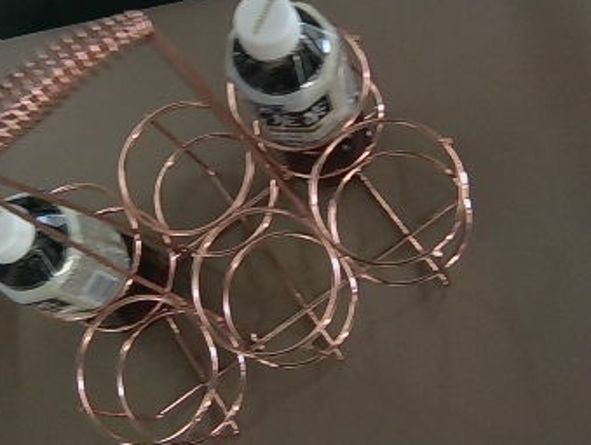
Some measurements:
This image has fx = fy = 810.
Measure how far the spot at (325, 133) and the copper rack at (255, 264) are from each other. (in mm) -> 147 mm.
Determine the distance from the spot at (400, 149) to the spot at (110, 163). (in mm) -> 225 mm.
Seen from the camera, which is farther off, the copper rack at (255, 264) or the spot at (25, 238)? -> The copper rack at (255, 264).
